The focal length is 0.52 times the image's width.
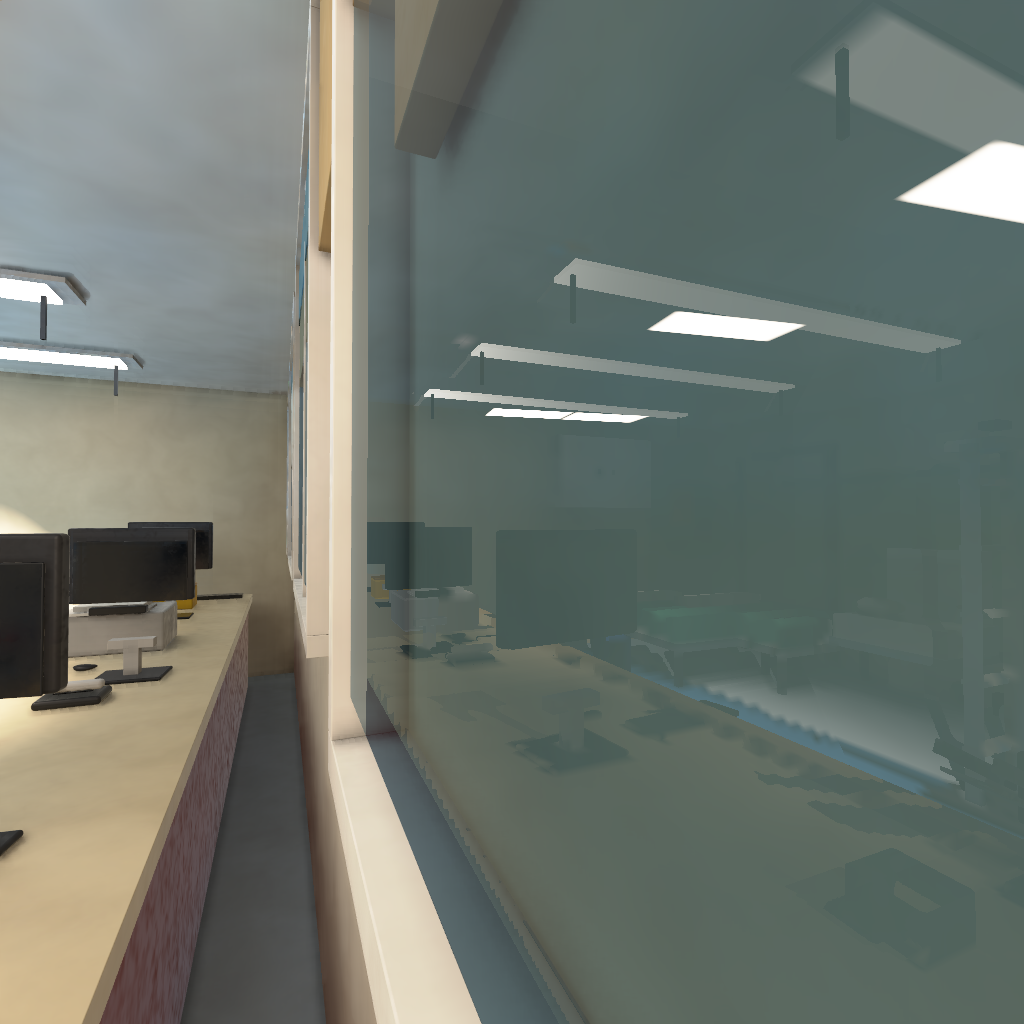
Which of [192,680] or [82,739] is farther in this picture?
[192,680]

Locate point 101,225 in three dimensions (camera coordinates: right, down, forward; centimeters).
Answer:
(-190.0, -132.6, 254.1)

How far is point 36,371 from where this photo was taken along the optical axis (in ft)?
16.352

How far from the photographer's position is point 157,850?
1.259 meters

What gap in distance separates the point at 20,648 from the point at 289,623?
5.011 m

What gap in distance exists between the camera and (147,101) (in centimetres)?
179.4

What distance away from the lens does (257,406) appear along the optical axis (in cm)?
579.2

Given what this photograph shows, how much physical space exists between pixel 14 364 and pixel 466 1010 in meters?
6.393

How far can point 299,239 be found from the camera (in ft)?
7.485

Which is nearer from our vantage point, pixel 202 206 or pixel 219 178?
pixel 219 178

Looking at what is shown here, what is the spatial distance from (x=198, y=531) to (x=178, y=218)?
2.410 m

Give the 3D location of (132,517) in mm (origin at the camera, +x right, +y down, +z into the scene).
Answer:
(-3694, 54, 5343)

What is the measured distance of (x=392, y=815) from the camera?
47.2 centimetres

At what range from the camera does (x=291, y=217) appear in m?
2.476

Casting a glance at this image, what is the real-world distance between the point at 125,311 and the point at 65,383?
230.9 cm

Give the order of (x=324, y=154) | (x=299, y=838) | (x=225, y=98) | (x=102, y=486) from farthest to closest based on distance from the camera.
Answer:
(x=102, y=486)
(x=299, y=838)
(x=225, y=98)
(x=324, y=154)

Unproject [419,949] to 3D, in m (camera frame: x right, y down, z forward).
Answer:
(-0.055, 0.258, 0.324)

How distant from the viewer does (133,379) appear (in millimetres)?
5265

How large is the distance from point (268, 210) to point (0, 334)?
3.097m

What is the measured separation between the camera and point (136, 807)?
1375 millimetres

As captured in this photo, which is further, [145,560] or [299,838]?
[299,838]

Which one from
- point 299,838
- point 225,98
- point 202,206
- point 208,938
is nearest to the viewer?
point 225,98

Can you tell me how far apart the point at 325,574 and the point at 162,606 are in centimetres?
262.3
